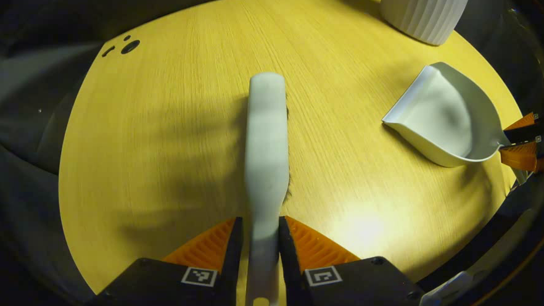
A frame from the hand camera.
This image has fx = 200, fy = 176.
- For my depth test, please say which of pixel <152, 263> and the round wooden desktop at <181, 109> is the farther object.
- the round wooden desktop at <181, 109>
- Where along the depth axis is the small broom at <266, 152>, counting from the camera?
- 137 mm
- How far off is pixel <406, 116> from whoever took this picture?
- 215 mm
